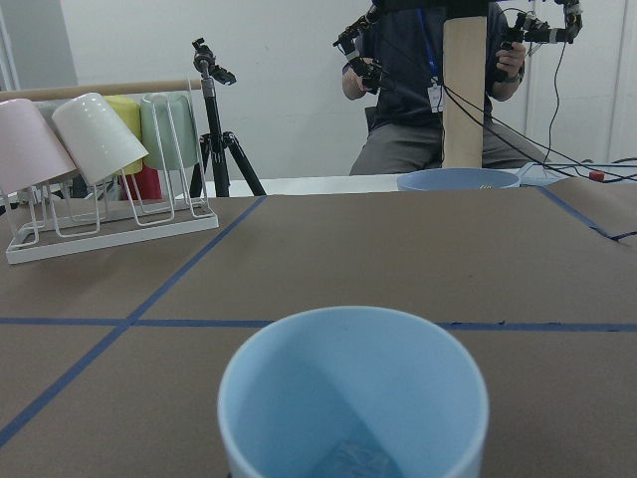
- The point at (x=271, y=30) vs the point at (x=381, y=42): how much deeper into the scene is the first in centimeters?
- Something like 71.7 cm.
- Guess how far the point at (x=409, y=152) is from the lens. Use centimeters.
- Somewhere near 150.3 cm.
- Measure the straight-line distance from the point at (x=221, y=456) to the point at (x=409, y=152). Use centimeters.
- About 138.9 cm, straight-line.
- Report the depth value at the point at (x=523, y=456). Use centimeters.
- Roughly 20.0 cm from the viewpoint.
- Which one is closer to the lens, the point at (x=396, y=349) or the point at (x=600, y=399), in this image?
- Should be the point at (x=396, y=349).
- Quick one: depth of the point at (x=221, y=456) in centimeters?
- Estimated at 21.2 cm.
- Can you estimate how far the point at (x=381, y=42) is from the point at (x=396, y=349) in centimeters?
- Approximately 168.1 cm.
